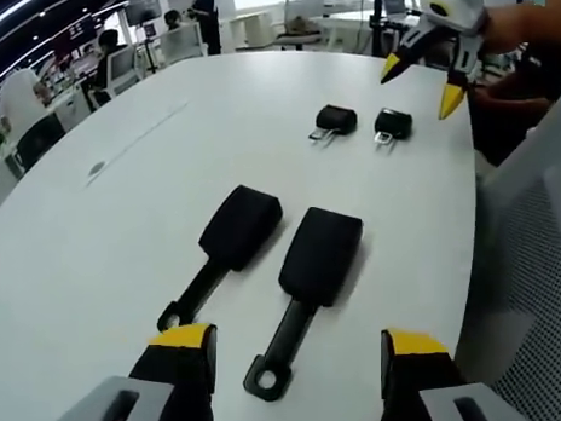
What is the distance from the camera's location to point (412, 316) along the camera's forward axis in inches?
6.67

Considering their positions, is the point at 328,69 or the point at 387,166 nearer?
the point at 387,166

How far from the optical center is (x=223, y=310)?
197mm

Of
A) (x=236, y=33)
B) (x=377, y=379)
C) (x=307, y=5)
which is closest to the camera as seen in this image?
(x=377, y=379)

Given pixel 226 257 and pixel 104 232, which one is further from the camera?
pixel 104 232

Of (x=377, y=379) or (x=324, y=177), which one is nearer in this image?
(x=377, y=379)

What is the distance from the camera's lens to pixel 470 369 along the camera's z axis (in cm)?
12.8

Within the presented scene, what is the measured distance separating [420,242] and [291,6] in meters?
3.596

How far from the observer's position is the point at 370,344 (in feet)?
0.534

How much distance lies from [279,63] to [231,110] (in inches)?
11.82

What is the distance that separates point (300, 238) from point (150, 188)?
23.4 centimetres

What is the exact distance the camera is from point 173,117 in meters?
0.464

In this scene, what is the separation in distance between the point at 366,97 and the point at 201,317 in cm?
43.1

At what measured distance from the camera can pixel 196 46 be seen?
88.24 inches

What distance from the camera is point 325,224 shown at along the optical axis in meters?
0.201

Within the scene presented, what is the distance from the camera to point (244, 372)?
0.528ft

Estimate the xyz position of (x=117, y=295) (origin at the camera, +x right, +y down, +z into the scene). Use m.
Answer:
(-0.166, 0.087, 0.213)

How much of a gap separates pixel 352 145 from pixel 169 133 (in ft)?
1.034

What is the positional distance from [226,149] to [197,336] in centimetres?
29.7

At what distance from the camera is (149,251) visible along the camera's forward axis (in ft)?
0.812

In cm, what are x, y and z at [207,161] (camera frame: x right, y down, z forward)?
(-10.1, -6.7, 33.9)

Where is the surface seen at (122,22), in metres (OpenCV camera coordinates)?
(-2.686, -3.075, 2.783)

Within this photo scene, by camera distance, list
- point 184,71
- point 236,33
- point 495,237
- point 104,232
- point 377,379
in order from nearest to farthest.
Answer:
point 377,379 < point 495,237 < point 104,232 < point 184,71 < point 236,33
